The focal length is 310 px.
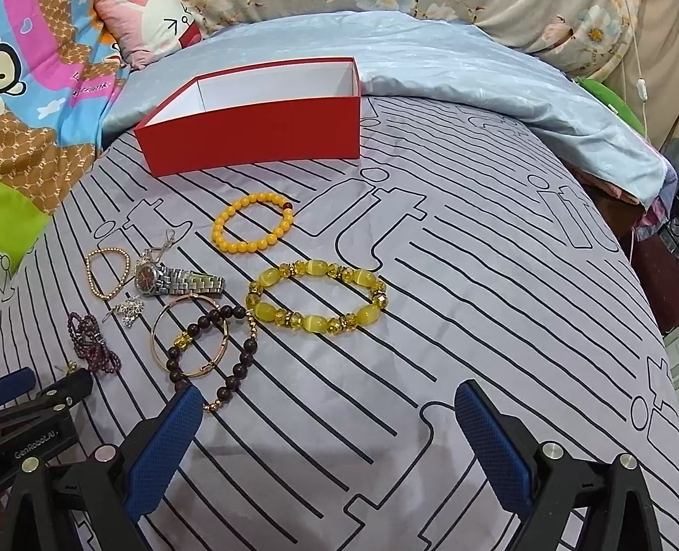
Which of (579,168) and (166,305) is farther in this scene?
(579,168)

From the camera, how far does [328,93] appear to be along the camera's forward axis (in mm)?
394

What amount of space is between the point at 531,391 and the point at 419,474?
0.082 metres

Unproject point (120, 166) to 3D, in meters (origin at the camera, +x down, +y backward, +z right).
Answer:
(-0.153, -0.325, -0.288)

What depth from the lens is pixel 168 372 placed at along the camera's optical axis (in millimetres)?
163

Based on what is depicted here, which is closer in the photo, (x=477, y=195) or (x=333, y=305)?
(x=333, y=305)

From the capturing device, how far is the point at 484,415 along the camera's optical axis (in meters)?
0.085

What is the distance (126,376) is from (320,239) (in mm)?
165

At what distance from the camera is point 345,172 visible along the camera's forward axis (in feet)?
0.902

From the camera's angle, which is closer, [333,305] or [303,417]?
[303,417]

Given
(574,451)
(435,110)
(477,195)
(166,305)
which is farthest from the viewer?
(435,110)

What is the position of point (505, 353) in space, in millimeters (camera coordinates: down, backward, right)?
(45, -165, 100)

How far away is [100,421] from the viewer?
13.8 centimetres

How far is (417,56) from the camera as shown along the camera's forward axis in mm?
494

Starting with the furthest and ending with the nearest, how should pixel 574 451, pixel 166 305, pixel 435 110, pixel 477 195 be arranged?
pixel 435 110 → pixel 477 195 → pixel 166 305 → pixel 574 451

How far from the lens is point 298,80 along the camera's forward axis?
37.7 cm

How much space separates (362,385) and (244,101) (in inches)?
16.64

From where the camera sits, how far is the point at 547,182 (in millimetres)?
276

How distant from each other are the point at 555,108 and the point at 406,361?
0.520m

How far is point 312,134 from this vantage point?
0.882ft

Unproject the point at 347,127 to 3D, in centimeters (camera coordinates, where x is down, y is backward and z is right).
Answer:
(-13.6, -26.3, 0.8)

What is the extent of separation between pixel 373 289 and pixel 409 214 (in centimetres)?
7.8

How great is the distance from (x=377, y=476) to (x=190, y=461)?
0.097 m
